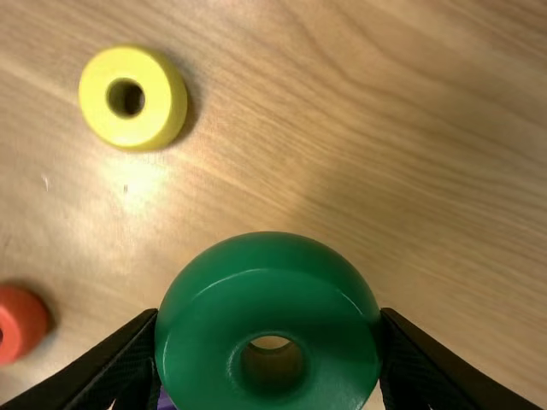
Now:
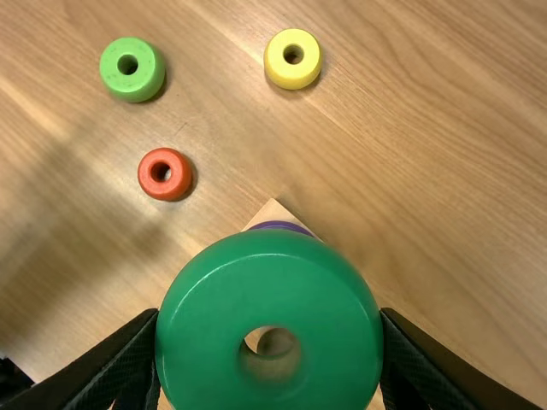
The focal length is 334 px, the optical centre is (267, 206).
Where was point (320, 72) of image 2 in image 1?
[191, 107]
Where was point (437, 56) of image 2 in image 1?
[389, 28]
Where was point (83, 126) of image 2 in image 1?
out of view
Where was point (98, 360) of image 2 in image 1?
on the gripper
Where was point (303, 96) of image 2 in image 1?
[176, 154]
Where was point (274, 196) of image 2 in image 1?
hidden
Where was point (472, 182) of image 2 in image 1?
[473, 233]
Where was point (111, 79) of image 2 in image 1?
out of view
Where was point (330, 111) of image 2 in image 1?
[224, 168]
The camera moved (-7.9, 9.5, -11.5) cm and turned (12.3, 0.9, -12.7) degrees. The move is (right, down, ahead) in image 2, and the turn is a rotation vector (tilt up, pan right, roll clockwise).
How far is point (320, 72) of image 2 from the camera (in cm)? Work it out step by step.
In image 1: (191, 107)
Lens distortion: small
Without the rotation = (191, 107) rotated by (-12.3, -0.9, 12.7) degrees = (204, 167)
Disparity in x = 204 - 320 = -116 px
Pixels from centre = 204 - 267 = -63 px
Depth = (focal length * move right - pixels from centre * move ahead) / disparity = (334 * (-7.9) - (-63) * (-11.5)) / (-116) = (-2638.6 - 724.5) / (-116) = -3363.1 / (-116) = 29.0 cm
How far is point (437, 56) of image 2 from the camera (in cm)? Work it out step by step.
In image 1: (389, 28)
Lens distortion: small
Without the rotation = (389, 28) rotated by (-12.3, -0.9, 12.7) degrees = (400, 139)
Disparity in y = 139 - 56 = 83 px
Pixels from centre = 139 - 206 = -67 px
Depth = (focal length * move down - pixels from centre * move ahead) / disparity = (334 * 9.5 - (-67) * (-11.5)) / 83 = (3173 - 770.5) / 83 = 2402.5 / 83 = 28.9 cm
